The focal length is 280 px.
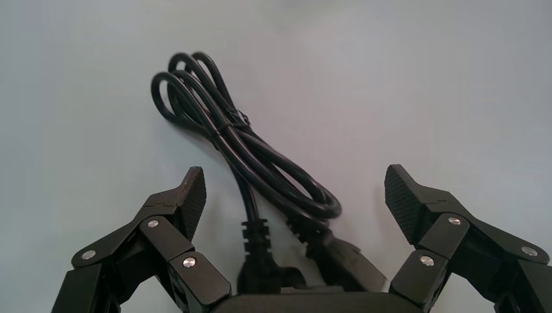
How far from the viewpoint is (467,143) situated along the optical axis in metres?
0.189

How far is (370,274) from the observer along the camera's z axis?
0.134 m

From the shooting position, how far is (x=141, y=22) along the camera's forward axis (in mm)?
310

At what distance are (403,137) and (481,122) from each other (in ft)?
0.181

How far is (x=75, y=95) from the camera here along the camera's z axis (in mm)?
264

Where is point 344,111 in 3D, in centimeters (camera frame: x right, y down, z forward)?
(5.1, -3.7, 21.6)

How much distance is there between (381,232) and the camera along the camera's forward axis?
0.169 m

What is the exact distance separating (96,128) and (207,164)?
0.371ft

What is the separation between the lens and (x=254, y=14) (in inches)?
11.46

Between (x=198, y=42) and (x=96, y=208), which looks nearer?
(x=96, y=208)

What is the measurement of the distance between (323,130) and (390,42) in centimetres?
10.9

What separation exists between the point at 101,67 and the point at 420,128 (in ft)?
0.969

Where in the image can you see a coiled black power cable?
(260,163)

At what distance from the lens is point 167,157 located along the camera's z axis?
21.6cm

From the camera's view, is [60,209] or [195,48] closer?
[60,209]

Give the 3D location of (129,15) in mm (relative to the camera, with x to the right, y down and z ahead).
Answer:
(-168, -164, 320)

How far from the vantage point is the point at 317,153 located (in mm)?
201
